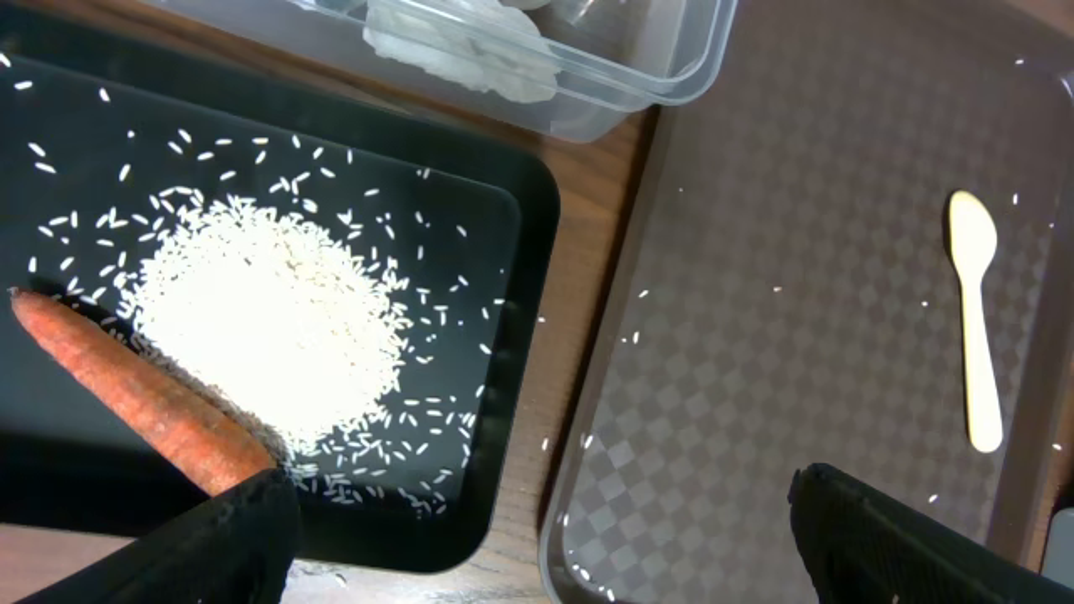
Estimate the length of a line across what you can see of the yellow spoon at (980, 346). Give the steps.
Actual size ~ 16.0 cm
Opposite edges: (970, 196), (988, 452)
Apparent size = sqrt((988 - 970)**2 + (452 - 196)**2) = 257 px
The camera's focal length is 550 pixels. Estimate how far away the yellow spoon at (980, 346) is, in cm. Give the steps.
Depth = focal length * actual size / apparent size = 550 * 16.0 / 257 = 34.2 cm
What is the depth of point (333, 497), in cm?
25.6
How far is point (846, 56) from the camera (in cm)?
31.9
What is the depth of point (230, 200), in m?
0.25
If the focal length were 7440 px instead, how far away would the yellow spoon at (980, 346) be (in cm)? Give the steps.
Depth = focal length * actual size / apparent size = 7440 * 16.0 / 257 = 463.2 cm
